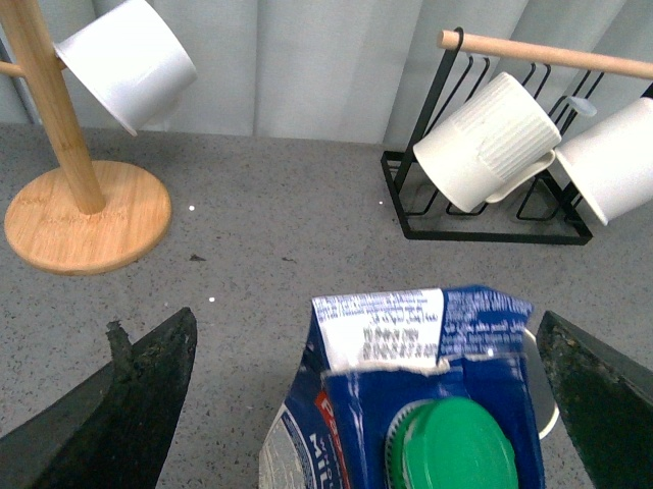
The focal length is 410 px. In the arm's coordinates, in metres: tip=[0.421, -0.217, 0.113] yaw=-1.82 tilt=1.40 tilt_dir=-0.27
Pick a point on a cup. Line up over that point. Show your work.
Cup: pixel (497, 142)
Where the gripper would land: (364, 329)
Offset right in the picture ≈ 0.135 m
Offset up in the picture ≈ 0.240 m
Picture right, in the arm's axes = (cos(yaw), sin(yaw)) = (cos(-1.82), sin(-1.82)) = (-0.247, -0.969)
Picture up, in the arm's axes = (-sin(yaw), cos(yaw)) = (0.969, -0.247)
Move = offset right × picture right + offset up × picture up = 0.135 × (-0.247, -0.969) + 0.240 × (0.969, -0.247) = (0.199, -0.190) m
New position = tip + move = (0.421, -0.217) + (0.199, -0.190) = (0.620, -0.407) m
Distance to move = √(0.199² + (-0.190)²) = 0.275 m
Lined up already (within 0.02 m)? 0.275 ≥ 0.02, so no
